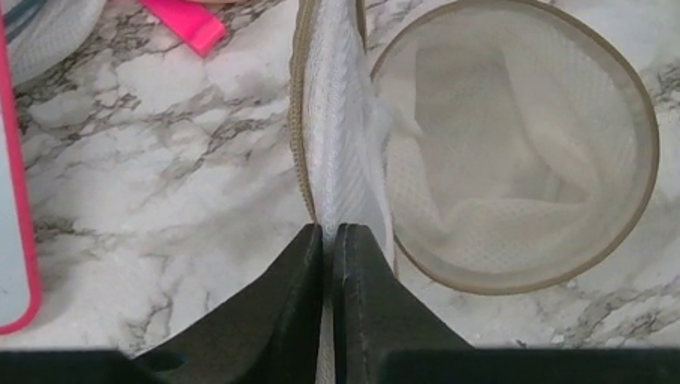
### Out of the point at [222, 354] and the point at [11, 50], which is closer in?
point at [222, 354]

### What's the distance from my viewpoint to the point at [75, 21], in metres? Leave out the unit.
0.400

### What's the range from the camera to the point at [155, 317], in metres? Leave out the unit.
0.417

### Check whether the distance from the camera to the point at [86, 339] exceeds 0.9 metres. Answer yes or no.
no

### Need depth of the point at [659, 108] from the camera. Measure in metres. Leave out the unit.
0.460

